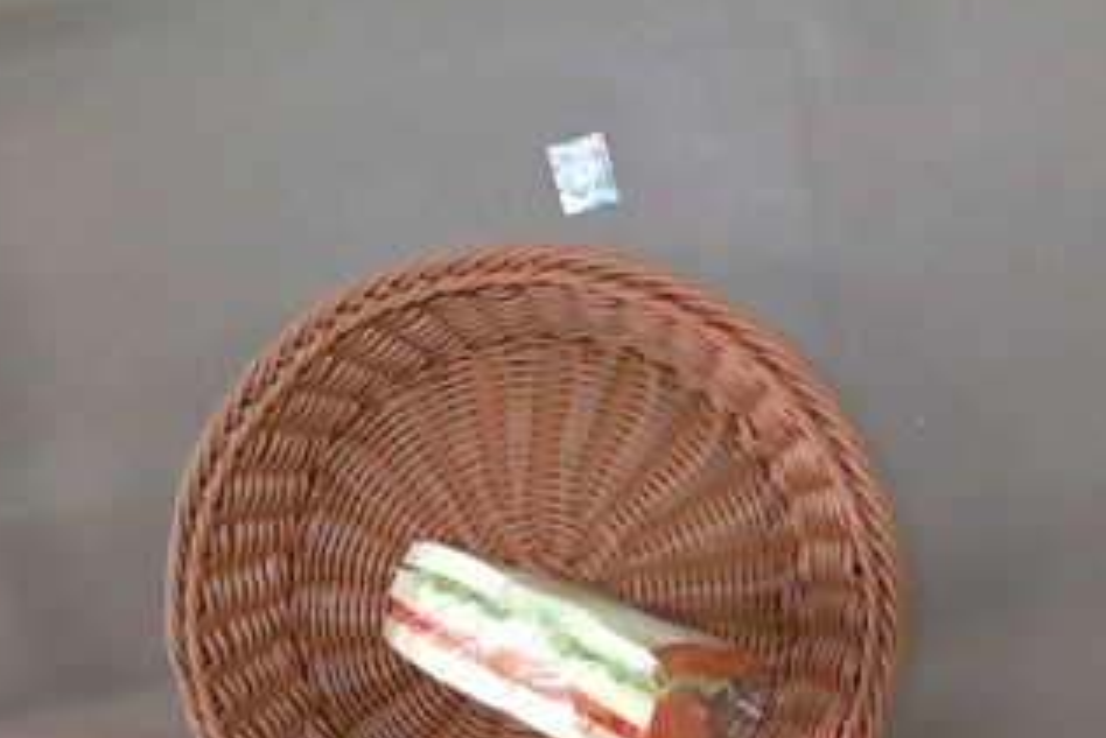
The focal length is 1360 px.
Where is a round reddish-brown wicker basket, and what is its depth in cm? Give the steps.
Position in the image: (306, 456)
Endpoints: (166, 603), (901, 603)
Size in the image = 901 - 166 = 735 px
Physical size: about 29.4 cm
Distance = focal length * physical size / size in the image = 1360 * 29.4 / 735 = 54.4 cm
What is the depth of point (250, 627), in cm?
57.0
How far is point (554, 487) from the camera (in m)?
0.574
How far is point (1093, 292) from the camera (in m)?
0.572
